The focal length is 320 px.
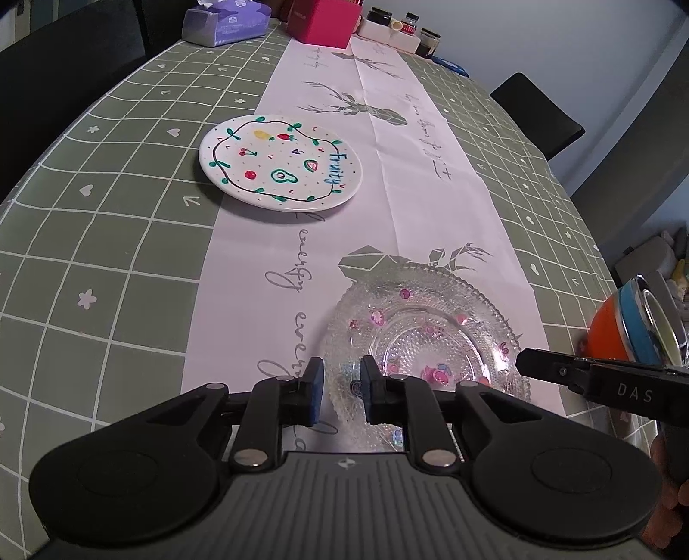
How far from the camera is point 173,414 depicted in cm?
7.6

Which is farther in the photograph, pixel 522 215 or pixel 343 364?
pixel 522 215

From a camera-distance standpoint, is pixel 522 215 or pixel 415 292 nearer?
pixel 415 292

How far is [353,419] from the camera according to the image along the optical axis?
0.151 m

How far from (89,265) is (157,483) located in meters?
0.187

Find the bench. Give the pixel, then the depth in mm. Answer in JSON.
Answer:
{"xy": [108, 241], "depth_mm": 177}

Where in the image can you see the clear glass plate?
(426,340)

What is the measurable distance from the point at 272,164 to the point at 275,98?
0.161 m

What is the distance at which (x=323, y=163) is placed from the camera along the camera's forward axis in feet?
0.941

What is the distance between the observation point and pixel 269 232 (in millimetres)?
227

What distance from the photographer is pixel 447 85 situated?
67.4cm

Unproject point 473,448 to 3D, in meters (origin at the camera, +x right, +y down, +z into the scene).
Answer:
(0.034, 0.043, 0.074)

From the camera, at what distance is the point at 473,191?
1.193 ft

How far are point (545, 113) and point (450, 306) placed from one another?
77.8cm

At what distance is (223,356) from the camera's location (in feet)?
0.552

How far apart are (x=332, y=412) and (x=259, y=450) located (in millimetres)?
110

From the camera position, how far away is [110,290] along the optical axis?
16.2 centimetres

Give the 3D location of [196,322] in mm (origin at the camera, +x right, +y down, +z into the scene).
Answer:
(-87, 20, 173)

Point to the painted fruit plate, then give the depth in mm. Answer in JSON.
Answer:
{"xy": [280, 163], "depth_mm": 266}

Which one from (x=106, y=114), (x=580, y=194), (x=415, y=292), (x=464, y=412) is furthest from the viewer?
(x=580, y=194)

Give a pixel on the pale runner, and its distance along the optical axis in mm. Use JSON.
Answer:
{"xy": [388, 172], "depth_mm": 321}
